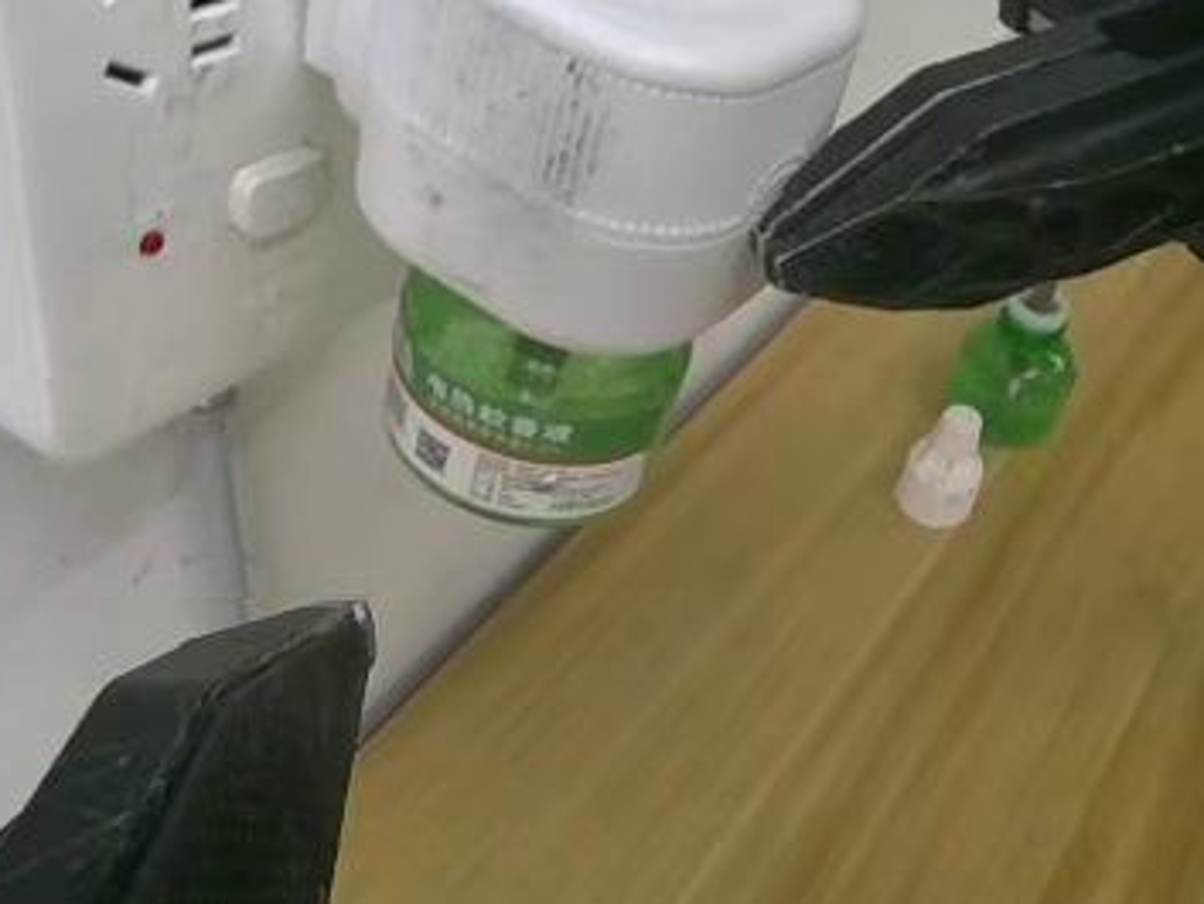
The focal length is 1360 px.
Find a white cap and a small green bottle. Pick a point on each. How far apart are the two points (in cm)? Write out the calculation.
White cap: at (943, 472), depth ≈ 43.6 cm
Small green bottle: at (526, 431), depth ≈ 17.8 cm
Gap in the image plane ≈ 9.8 cm
Depth gap = 43.6 - 17.8 = 25.8 cm
Distance = √(gap in the image plane² + depth gap²) = √(9.8² + 25.8²) = 27.6 cm
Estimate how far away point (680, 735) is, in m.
0.391
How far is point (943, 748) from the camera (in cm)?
40.1
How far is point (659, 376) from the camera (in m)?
0.180
